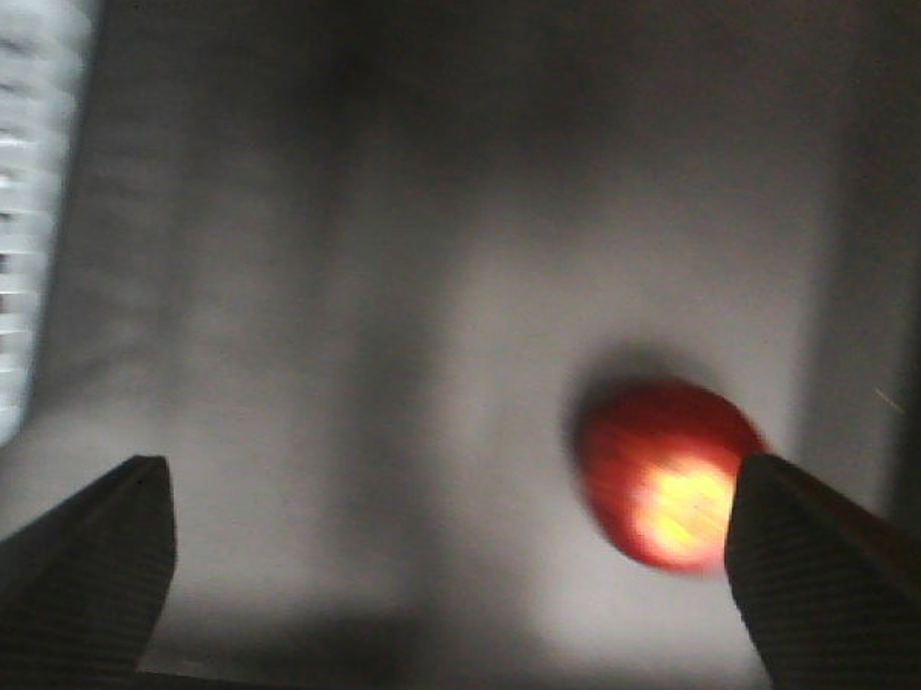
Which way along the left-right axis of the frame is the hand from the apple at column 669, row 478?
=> left
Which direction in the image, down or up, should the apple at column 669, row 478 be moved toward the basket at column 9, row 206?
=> up
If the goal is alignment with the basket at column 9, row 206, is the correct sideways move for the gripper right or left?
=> left
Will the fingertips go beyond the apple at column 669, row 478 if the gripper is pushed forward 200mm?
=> yes
